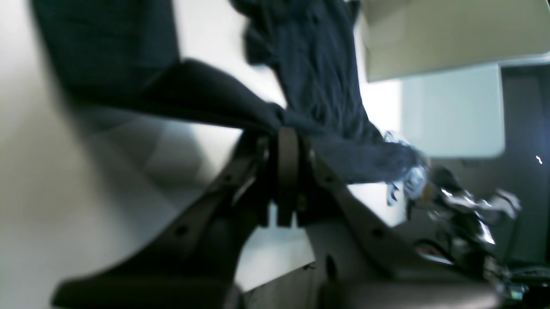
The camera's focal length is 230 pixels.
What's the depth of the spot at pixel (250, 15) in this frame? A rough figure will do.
Somewhere near 0.24 m.
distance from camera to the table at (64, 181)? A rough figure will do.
Around 0.12 m.
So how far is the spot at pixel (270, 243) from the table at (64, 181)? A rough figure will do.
The distance is about 0.19 m.
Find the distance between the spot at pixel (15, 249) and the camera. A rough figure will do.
I'd estimate 0.11 m.
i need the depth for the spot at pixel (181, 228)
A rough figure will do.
Depth: 0.06 m.
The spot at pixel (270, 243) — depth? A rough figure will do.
That's 0.26 m.
